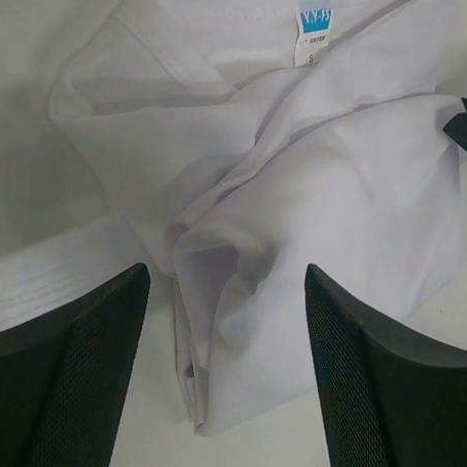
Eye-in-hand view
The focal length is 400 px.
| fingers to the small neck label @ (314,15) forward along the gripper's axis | 5.1 in |
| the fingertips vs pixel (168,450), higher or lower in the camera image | Higher |
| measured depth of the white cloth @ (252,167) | 7.1 in |
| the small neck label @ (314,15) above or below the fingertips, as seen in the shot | Above |
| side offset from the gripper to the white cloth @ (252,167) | Right 0.4 in |
